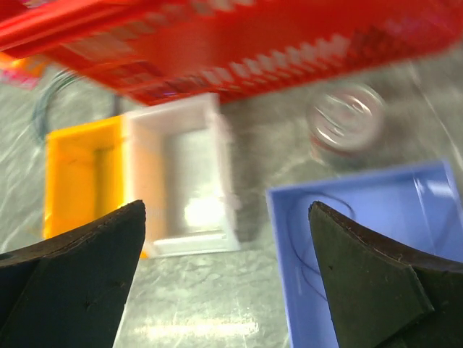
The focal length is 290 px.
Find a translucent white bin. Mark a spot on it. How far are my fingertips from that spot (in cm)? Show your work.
Where the fingertips would meet: pixel (226, 207), depth ≈ 14.9 cm
Translucent white bin: pixel (177, 170), depth ≈ 40.5 cm
Forward = object depth − fingertip depth = 40.5 − 14.9 = 25.6 cm
Right of the fingertips ≈ -7.9 cm
Down from the fingertips ≈ -2.2 cm
Distance = √(forward² + right² + down²) = √(25.6² + (-7.9)² + (-2.2)²) = 26.9 cm
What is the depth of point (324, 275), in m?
0.127
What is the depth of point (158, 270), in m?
0.389
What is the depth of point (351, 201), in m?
0.335
